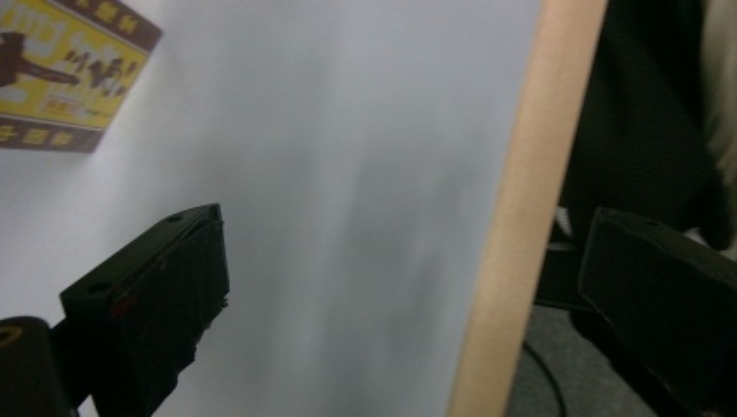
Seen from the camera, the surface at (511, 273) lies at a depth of 17.8 cm.
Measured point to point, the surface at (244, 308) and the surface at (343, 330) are 4.5 cm apart.
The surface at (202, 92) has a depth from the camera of 15.6 cm.
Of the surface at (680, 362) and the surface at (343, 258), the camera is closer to the surface at (680, 362).
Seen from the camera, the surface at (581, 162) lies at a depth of 20.2 cm.
